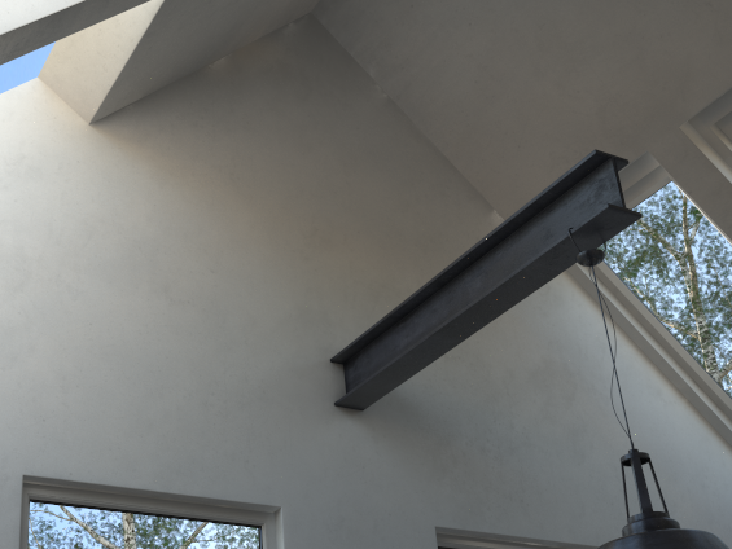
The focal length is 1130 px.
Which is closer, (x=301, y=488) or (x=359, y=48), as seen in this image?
(x=301, y=488)

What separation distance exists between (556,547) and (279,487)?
1.38 m

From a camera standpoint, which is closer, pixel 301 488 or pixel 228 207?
pixel 301 488

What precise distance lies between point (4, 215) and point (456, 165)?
2357mm

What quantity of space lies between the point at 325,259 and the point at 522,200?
3.83 feet

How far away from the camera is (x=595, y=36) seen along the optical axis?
4.91m

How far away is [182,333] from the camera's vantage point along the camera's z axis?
4280mm

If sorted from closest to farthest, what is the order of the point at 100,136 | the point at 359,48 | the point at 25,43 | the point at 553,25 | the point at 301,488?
1. the point at 25,43
2. the point at 301,488
3. the point at 100,136
4. the point at 553,25
5. the point at 359,48

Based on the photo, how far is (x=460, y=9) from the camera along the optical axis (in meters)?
5.17

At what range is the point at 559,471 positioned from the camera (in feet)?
16.5

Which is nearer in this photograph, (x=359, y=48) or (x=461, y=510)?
(x=461, y=510)

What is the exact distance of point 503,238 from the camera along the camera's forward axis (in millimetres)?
3889

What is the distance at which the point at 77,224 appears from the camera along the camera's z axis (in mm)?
4253

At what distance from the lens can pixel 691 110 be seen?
4.87 metres

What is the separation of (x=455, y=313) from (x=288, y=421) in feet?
2.66

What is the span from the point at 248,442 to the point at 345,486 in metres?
0.43

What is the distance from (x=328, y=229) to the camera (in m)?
4.96

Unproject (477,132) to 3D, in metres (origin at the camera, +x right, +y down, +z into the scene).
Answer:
(0.52, -0.67, 5.46)

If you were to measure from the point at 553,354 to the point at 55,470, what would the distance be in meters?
2.54

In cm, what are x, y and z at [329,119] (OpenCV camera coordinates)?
(-17, -72, 530)

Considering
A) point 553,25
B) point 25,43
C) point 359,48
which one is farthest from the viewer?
point 359,48

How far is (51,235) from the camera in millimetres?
4166

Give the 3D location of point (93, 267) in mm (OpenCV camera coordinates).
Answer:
(-1027, -28, 4204)
